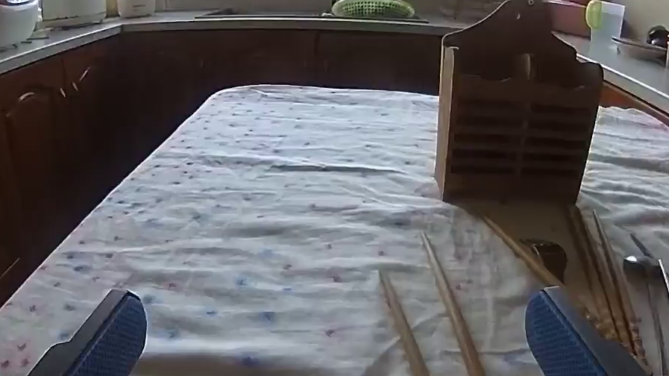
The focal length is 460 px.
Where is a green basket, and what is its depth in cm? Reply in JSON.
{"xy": [361, 7], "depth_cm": 150.7}
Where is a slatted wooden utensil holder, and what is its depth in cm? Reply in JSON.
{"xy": [518, 102], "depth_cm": 37.5}
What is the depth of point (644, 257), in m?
0.306
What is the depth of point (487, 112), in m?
0.381
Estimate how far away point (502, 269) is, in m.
0.311
